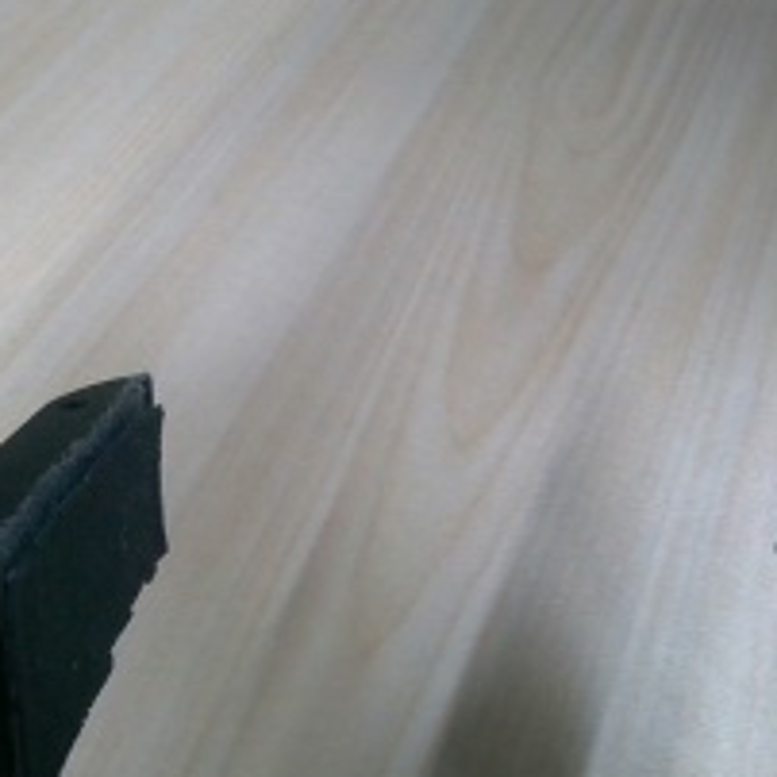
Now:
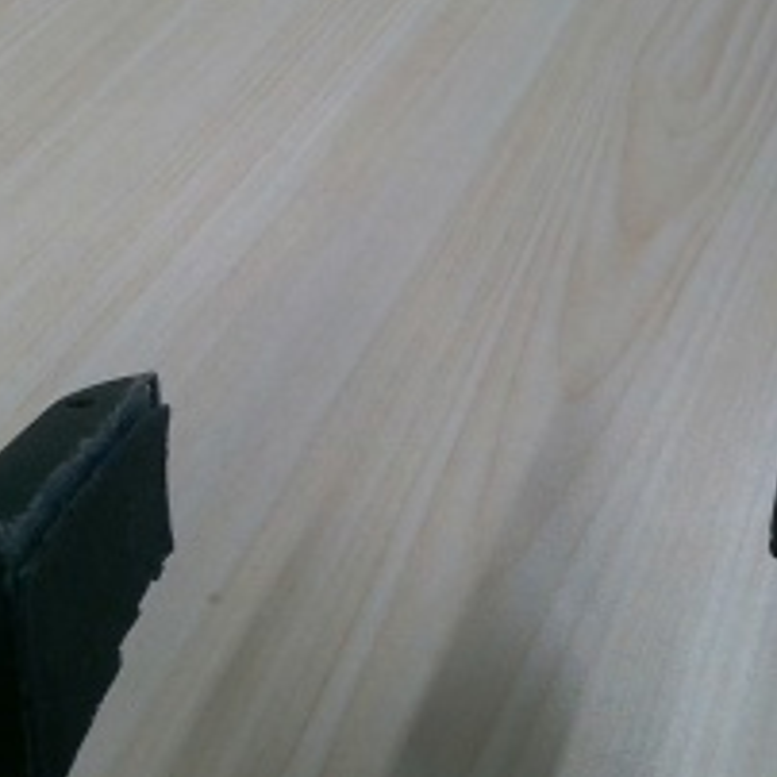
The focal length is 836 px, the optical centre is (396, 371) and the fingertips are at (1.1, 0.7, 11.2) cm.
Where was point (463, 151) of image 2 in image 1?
[351, 189]
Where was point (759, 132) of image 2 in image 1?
[667, 147]
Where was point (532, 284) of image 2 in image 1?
[421, 326]
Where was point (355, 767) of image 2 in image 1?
out of view
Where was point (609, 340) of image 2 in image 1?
[502, 380]
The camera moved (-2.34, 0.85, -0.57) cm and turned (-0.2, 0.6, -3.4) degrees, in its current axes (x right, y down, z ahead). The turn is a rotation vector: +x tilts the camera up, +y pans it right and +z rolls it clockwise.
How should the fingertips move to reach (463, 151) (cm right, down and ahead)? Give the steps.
In image 1: (351, 189)
Lens distortion: small
Corrected for the turn = (351, 189) rotated by (0.2, -0.6, 3.4) degrees = (353, 183)
Disparity in x = 353 − 463 = -110 px
Pixels from centre = 353 − 396 = -43 px
Depth = (focal length × move right − pixels from centre × move ahead) / disparity = (836 × (-2.34) − (-43) × (-0.57)) / (-110) = (-1956.24 − 24.51) / (-110) = -1980.75 / (-110) = 18.0 cm
Right of the camera = (x − centre x) × depth / focal length = (463 − 396) × 18.0 / 836 = 1.4 cm
Down from the camera = (y − centre y) × depth / focal length = (151 − 371) × 18.0 / 836 = -4.7 cm
Offset = (right, down, depth) − fingertips = (1.4, -4.7, 18.0) − (1.1, 0.7, 11.2) = (0.3, -5.4, 6.8) cm
Is that point where the fingertips would close? no
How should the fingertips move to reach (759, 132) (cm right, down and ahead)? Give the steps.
In image 1: (667, 147)
Lens distortion: small
Corrected for the turn = (667, 147) rotated by (0.2, -0.6, 3.4) degrees = (670, 161)
Disparity in x = 670 − 759 = -89 px
Pixels from centre = 670 − 396 = 274 px
Depth = (focal length × move right − pixels from centre × move ahead) / disparity = (836 × (-2.34) − 274 × (-0.57)) / (-89) = (-1956.24 − (-156.18)) / (-89) = -1800.06 / (-89) = 20.2 cm
Right of the camera = (x − centre x) × depth / focal length = (759 − 396) × 20.2 / 836 = 8.8 cm
Down from the camera = (y − centre y) × depth / focal length = (132 − 371) × 20.2 / 836 = -5.8 cm
Offset = (right, down, depth) − fingertips = (8.8, -5.8, 20.2) − (1.1, 0.7, 11.2) = (7.7, -6.5, 9.0) cm
Is that point where the fingertips would close? no
